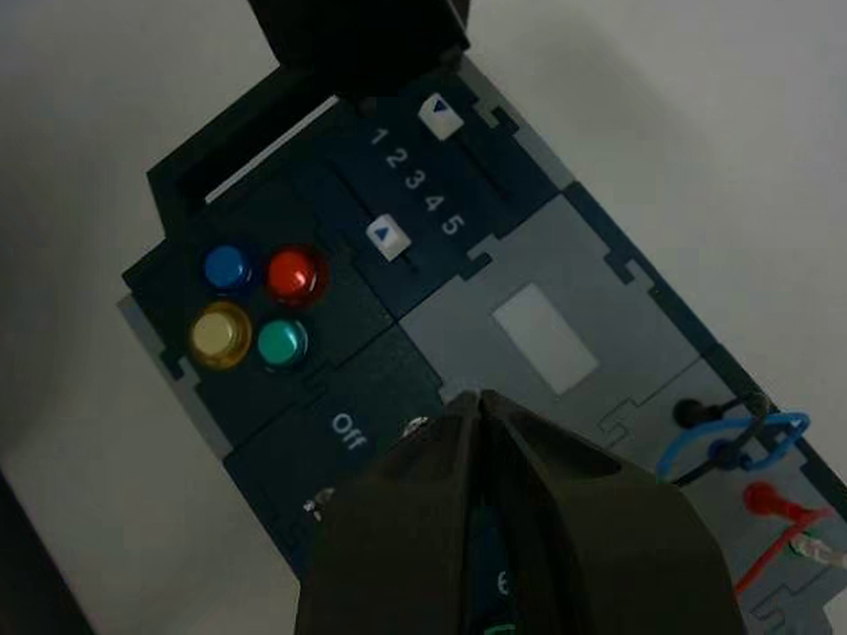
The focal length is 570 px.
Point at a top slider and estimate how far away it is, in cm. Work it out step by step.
Location: (440, 115)
Endpoints: (425, 102), (454, 133)
Size in pixels = sqrt((454 - 425)**2 + (133 - 102)**2) = 42 px
True size ~ 2.1 cm
Distance from the camera = focal length * true size / size in pixels = 570 * 2.1 / 42 = 28.5 cm
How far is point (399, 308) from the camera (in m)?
0.27
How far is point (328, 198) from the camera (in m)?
0.28
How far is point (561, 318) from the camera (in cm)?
26.5
